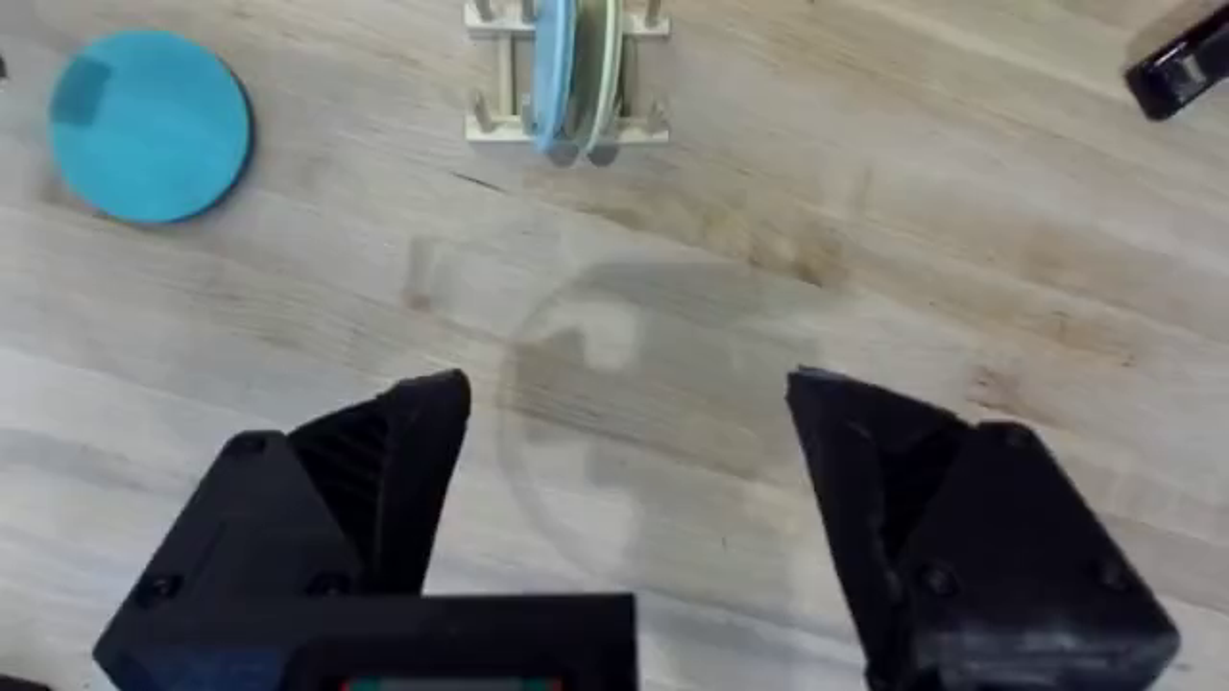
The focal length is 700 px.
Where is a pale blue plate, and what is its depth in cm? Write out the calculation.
Pixel: (150, 118)
Endpoints: (50, 126), (250, 126)
Apparent span = 250 - 50 = 200 px
Real span: about 11.7 cm
Depth = focal length * real span / apparent span = 700 * 11.7 / 200 = 40.9 cm
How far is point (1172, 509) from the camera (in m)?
0.489
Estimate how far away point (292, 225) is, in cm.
43.8
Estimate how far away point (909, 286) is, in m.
0.470
